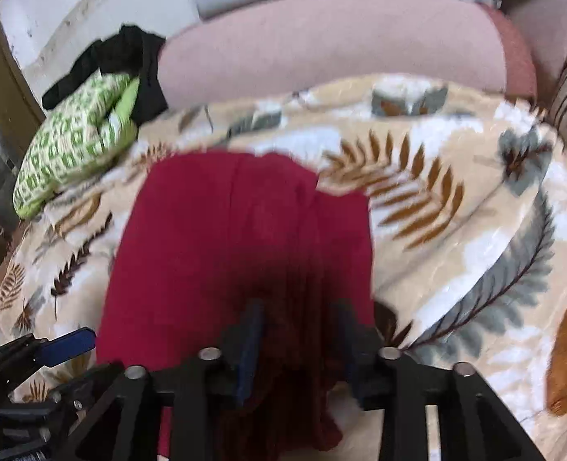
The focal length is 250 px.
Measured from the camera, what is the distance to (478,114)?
24.4 cm

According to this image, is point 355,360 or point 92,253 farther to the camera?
point 92,253

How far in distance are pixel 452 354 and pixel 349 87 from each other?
0.336 meters

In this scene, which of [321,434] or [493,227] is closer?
[321,434]

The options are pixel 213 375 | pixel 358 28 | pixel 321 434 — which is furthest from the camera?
pixel 358 28

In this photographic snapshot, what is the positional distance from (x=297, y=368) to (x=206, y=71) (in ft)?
1.475

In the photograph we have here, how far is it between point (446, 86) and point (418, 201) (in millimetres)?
218

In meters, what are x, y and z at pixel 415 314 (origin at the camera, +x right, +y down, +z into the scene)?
(0.085, 0.054, 0.143)

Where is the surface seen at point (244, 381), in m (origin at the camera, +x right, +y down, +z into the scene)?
(-0.013, 0.048, 0.071)

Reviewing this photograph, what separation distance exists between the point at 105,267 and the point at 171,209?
6.73 inches

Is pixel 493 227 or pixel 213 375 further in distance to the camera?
pixel 493 227

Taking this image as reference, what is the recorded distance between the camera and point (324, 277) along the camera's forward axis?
0.511ft

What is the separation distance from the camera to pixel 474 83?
9.87 inches

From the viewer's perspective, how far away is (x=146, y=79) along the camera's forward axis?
39.4cm

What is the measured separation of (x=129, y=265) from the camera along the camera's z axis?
6.66 inches

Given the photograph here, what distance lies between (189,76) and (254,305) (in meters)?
0.437

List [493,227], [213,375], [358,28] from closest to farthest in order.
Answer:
[213,375]
[493,227]
[358,28]

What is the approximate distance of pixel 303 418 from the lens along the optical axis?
4.30 inches

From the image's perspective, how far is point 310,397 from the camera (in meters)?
0.113

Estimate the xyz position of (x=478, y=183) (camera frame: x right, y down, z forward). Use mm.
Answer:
(191, -49, 195)

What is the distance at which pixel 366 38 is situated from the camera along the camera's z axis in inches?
10.97

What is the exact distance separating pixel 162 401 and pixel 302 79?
40.0 centimetres

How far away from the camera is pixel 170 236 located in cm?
17.5
